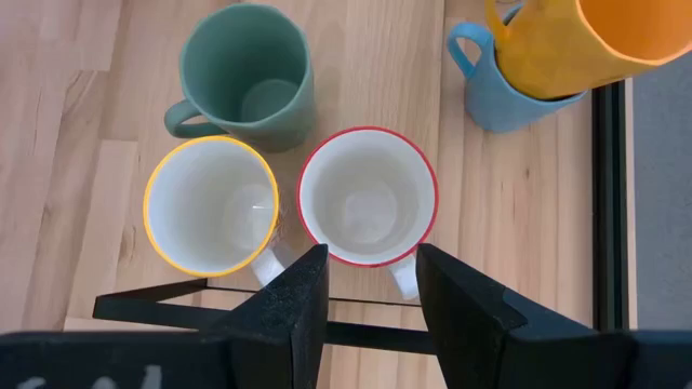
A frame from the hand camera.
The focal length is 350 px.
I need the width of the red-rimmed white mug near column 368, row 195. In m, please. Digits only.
0.082
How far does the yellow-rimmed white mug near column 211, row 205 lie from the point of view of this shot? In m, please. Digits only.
0.276
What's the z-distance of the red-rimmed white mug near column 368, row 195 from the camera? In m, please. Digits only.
0.319
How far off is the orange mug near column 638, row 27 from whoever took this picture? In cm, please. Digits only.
22.9
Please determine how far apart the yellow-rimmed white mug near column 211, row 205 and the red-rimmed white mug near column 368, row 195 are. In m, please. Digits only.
0.134
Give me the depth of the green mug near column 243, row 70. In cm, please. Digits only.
30.7
